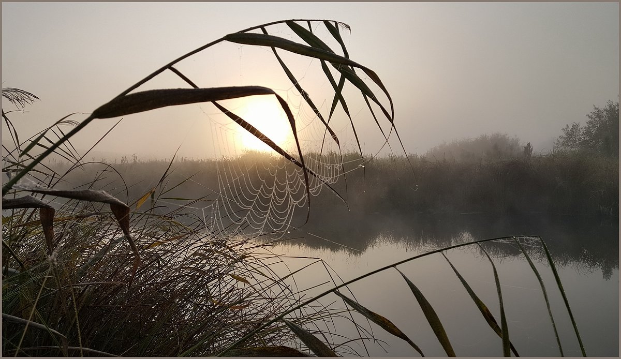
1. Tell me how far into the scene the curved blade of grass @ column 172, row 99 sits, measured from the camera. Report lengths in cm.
64.5 centimeters
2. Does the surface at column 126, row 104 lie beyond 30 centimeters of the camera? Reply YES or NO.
YES
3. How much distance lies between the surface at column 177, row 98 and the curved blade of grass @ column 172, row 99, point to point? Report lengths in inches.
0.3 inches
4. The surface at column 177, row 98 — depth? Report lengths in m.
0.646 meters
